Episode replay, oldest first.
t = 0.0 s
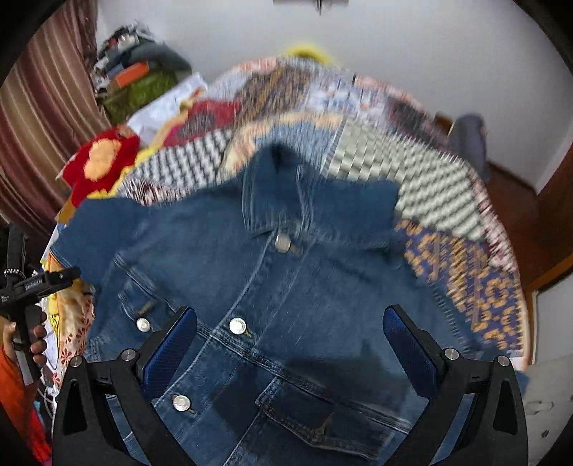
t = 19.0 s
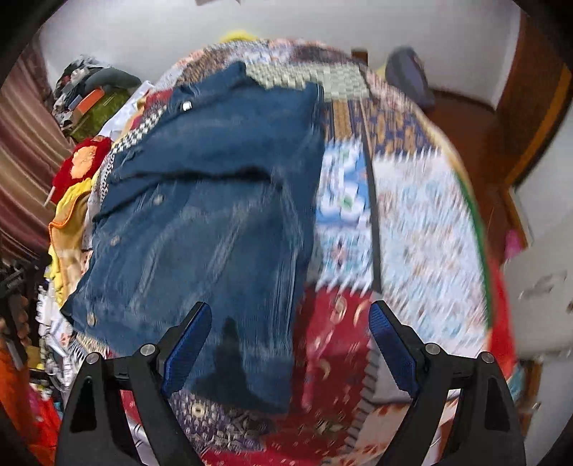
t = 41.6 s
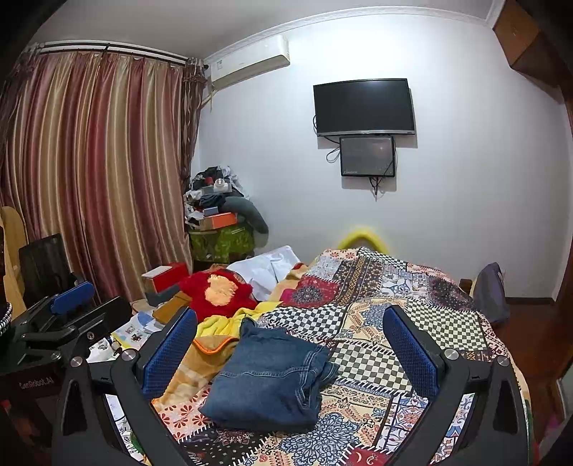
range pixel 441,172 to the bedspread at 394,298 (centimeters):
119.4
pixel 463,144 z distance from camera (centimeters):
110.2
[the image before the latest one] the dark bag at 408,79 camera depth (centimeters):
95.5
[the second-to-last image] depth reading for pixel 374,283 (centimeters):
18.4
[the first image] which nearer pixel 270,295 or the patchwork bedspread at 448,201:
pixel 270,295
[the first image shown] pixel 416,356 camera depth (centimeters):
7.0
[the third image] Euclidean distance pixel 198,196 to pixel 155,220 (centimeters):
46.2
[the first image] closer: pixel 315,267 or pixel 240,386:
pixel 240,386
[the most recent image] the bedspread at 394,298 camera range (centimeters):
64.5
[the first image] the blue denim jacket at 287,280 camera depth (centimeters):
22.6
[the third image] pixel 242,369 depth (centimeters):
40.6
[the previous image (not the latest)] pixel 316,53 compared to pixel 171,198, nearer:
pixel 171,198
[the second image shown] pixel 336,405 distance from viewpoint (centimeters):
12.6
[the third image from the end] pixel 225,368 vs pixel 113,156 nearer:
pixel 225,368
